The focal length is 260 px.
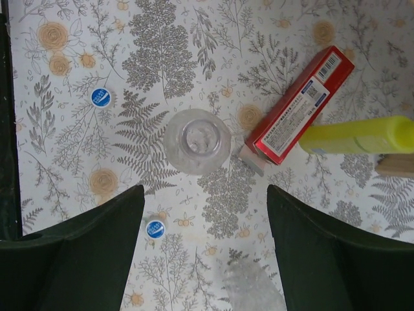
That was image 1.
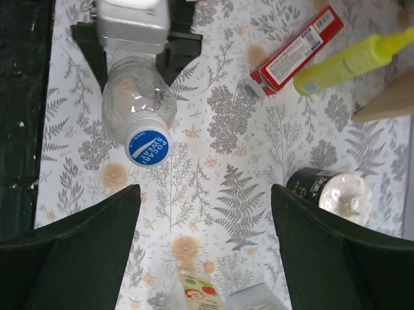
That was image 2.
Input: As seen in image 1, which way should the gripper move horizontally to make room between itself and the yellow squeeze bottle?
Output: left
